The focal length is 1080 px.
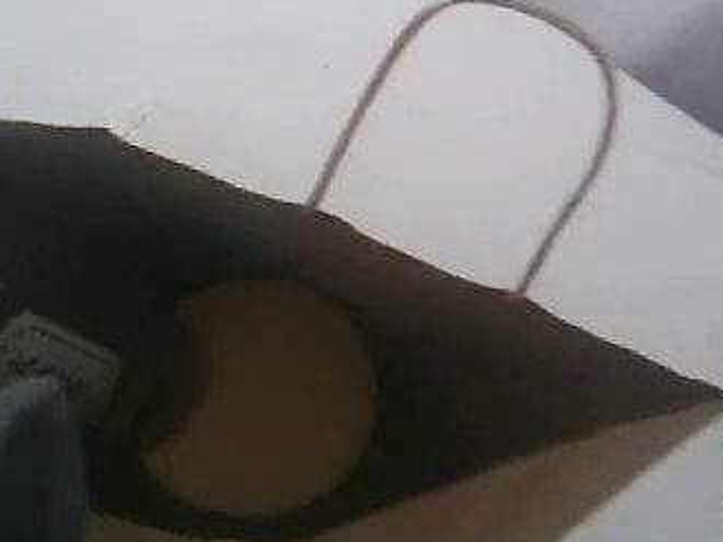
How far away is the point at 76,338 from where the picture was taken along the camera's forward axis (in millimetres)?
349

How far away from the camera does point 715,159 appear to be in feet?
2.30

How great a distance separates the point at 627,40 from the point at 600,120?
0.438 feet

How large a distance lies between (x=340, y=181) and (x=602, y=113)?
187mm

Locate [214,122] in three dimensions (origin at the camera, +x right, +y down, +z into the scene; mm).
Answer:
(-90, -92, 664)

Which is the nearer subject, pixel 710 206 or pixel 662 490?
pixel 662 490

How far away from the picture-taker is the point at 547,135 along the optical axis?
694 millimetres

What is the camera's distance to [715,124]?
811mm

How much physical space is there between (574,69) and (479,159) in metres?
0.11

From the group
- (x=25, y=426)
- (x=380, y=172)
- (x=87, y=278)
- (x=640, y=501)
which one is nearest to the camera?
(x=25, y=426)

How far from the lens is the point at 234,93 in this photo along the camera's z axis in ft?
2.22

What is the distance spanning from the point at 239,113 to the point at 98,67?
9.2 cm

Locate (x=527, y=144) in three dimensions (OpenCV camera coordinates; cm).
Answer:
(10.7, -8.1, 68.8)

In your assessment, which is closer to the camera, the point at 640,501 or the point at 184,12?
the point at 640,501

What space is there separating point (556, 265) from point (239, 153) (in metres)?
0.20

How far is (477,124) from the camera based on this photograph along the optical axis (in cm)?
69.0

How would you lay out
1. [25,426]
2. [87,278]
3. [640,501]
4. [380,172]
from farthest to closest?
1. [380,172]
2. [640,501]
3. [87,278]
4. [25,426]

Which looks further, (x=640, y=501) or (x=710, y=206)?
(x=710, y=206)

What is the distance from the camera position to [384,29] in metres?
0.72

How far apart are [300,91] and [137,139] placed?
0.11 meters

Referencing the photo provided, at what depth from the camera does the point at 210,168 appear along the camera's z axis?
2.128ft

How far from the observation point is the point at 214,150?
2.148ft

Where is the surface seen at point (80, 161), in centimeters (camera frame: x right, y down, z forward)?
(-9.0, -3.5, 35.0)
